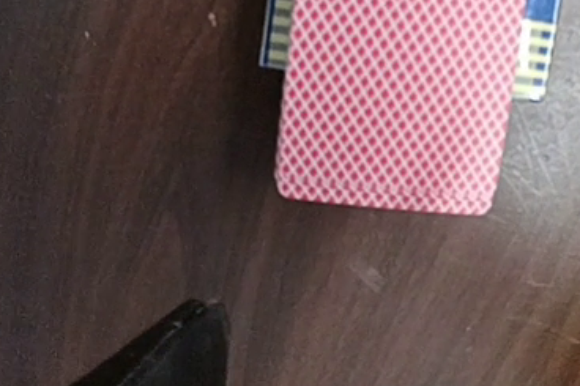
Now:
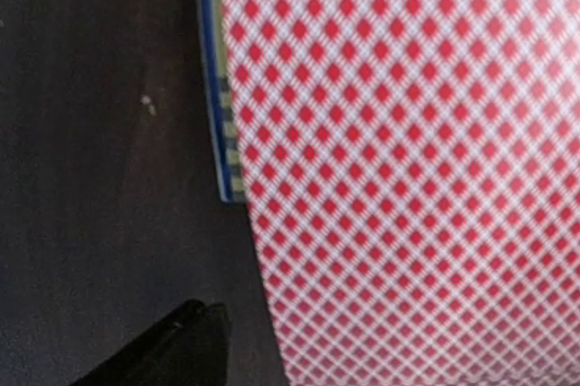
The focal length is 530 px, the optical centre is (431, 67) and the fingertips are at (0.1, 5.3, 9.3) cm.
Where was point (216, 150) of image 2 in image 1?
[266, 33]
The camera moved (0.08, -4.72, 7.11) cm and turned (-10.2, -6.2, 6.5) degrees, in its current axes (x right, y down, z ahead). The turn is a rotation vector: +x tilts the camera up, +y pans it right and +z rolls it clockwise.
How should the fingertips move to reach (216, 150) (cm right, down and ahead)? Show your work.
In image 1: (266, 33)
Lens distortion: large, but it mostly cancels out here
With the camera's turn undone = (266, 33) rotated by (10.2, 6.2, -6.5) degrees = (316, -46)
Parallax in y = -46 - 150 = -196 px
Pixels from centre = -46 - 67 = -113 px
Depth = (focal length * move down - pixels from centre * move ahead) / parallax = (530 * (-4.72) - (-113) * 7.11) / (-196) = (-2501.6 - (-803.43)) / (-196) = -1698.17 / (-196) = 8.7 cm
Right of the camera: about -3.7 cm
Down from the camera: about 1.5 cm
Offset = (right, down, depth) - fingertips = (-3.7, 1.5, 8.7) - (0.1, 5.3, 9.3) = (-3.8, -3.8, -0.6) cm
Between the fingers? no
